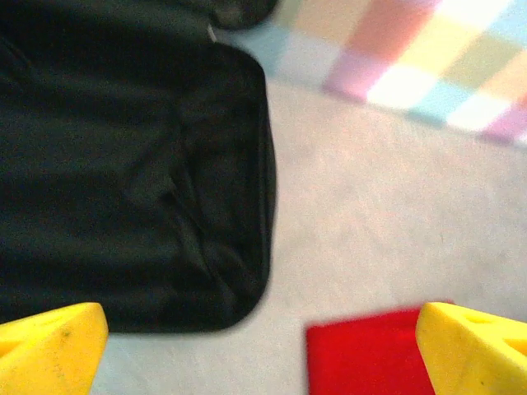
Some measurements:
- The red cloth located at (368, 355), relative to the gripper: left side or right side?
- Right
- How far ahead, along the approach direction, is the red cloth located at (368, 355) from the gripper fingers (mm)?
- 169 mm
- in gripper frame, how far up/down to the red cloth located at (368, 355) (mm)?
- Down: 233 mm
